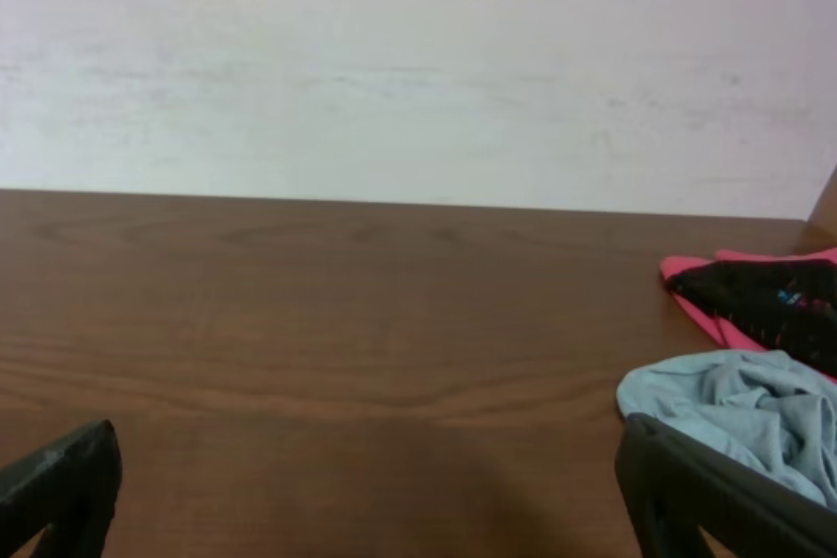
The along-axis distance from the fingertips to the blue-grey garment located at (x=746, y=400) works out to 0.17m.
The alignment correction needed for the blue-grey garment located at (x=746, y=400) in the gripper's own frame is 0.22m to the right and 0.12m down.
